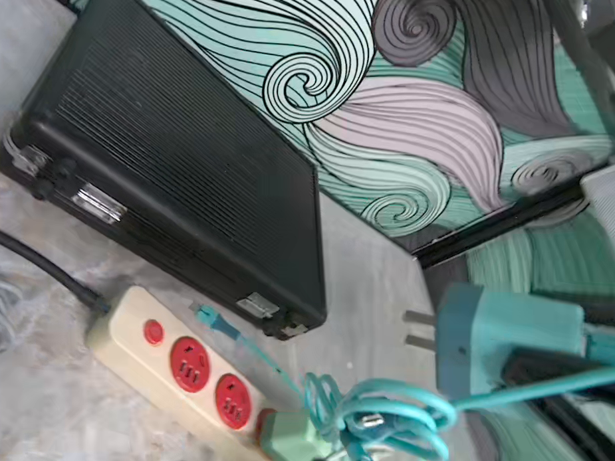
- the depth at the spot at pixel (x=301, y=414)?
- approximately 32.0 centimeters
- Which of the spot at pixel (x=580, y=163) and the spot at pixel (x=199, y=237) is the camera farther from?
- the spot at pixel (x=580, y=163)
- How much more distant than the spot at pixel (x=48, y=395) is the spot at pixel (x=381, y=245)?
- approximately 53.4 centimeters
